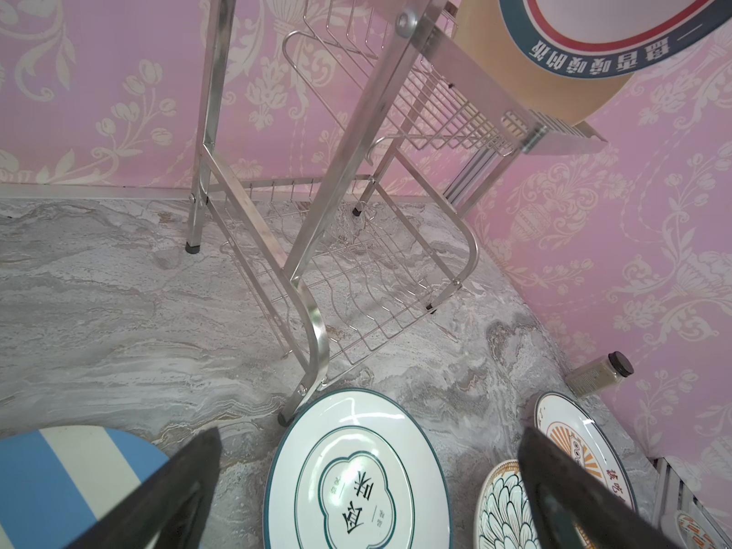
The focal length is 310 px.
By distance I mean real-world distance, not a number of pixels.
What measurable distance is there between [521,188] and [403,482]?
69.6cm

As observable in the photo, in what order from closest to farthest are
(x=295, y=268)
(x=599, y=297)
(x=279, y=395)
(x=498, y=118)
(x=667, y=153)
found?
(x=498, y=118), (x=295, y=268), (x=279, y=395), (x=667, y=153), (x=599, y=297)

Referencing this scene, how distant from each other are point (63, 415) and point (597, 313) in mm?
884

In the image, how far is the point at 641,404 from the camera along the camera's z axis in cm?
65.7

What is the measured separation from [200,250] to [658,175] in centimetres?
81.7

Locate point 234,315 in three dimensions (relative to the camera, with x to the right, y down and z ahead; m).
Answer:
(-0.157, 0.046, 0.371)

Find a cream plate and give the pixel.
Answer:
[503, 80]

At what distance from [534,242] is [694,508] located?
0.563 metres

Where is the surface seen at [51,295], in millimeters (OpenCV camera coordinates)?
(-296, 19, 294)

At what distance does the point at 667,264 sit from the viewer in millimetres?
596

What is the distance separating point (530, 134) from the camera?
125mm

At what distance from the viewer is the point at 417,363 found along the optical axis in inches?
18.40

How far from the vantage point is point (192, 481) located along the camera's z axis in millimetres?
81

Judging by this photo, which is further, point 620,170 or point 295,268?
point 620,170

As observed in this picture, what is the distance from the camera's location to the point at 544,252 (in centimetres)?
75.6

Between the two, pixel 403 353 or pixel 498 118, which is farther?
pixel 403 353

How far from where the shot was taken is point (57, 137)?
1.115 ft

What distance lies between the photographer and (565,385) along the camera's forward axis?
2.032 ft
